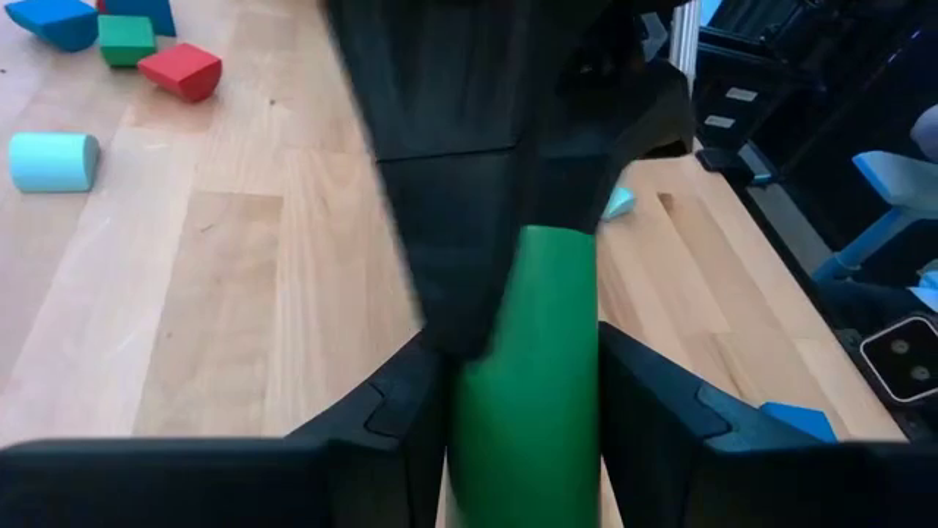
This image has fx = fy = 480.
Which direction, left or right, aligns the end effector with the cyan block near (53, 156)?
Left.
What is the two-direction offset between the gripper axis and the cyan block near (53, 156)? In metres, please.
0.220 metres left, then 0.028 metres up.
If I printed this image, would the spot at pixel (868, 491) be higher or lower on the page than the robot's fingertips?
Lower.
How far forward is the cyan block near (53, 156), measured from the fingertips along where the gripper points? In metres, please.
0.142 metres.
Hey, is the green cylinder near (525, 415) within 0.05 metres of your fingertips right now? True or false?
True.
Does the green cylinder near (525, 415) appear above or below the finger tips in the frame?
Below.
